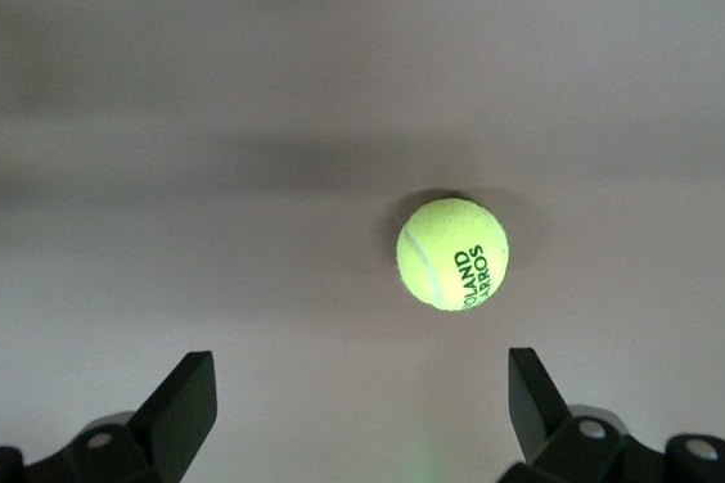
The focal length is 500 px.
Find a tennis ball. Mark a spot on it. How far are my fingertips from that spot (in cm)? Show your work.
Where the fingertips would meet: at (362, 357), depth ≈ 16.4 cm
Tennis ball: at (453, 245), depth ≈ 27.6 cm
Forward = object depth - fingertip depth = 27.6 - 16.4 = 11.2 cm
Right of the fingertips ≈ 4.3 cm
Down from the fingertips ≈ -2.1 cm
Distance = √(forward² + right² + down²) = √(11.2² + 4.3² + (-2.1)²) = 12.2 cm
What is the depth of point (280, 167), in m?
0.319
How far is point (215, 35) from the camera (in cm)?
28.2
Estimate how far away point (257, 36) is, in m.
0.281
